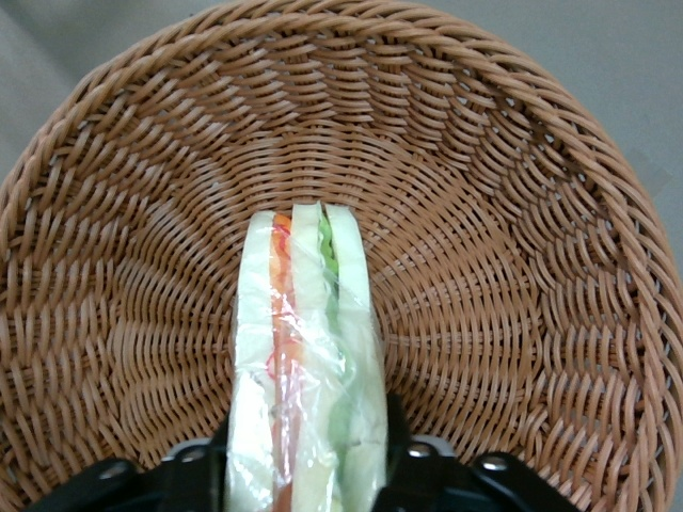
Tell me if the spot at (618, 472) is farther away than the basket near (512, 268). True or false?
False
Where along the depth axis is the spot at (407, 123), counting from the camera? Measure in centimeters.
19.5 cm
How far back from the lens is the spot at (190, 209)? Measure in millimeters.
212 mm
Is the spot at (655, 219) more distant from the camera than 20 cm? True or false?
False
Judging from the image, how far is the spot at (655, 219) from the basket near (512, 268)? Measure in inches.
2.4 in
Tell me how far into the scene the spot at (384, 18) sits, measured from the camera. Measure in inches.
6.4 in
